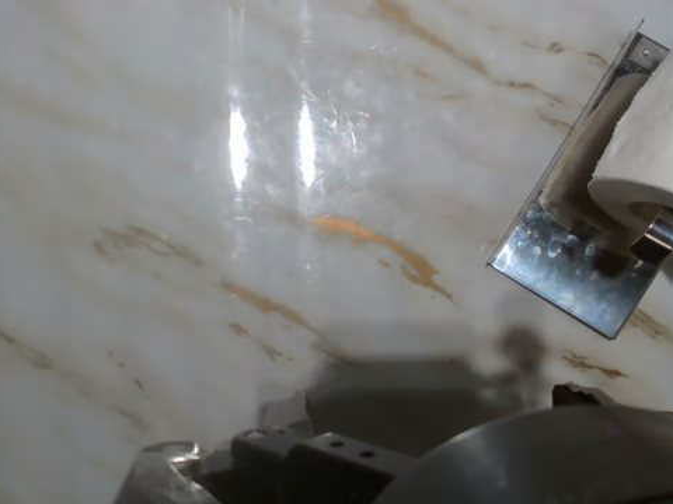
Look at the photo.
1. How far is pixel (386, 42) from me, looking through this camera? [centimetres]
42.4 cm.
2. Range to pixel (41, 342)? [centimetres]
42.0 cm.
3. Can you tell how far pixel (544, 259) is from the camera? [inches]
16.8 in.
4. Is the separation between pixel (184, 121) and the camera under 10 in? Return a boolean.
False
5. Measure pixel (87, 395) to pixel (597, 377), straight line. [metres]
0.343 m.
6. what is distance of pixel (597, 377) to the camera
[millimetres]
433 mm.
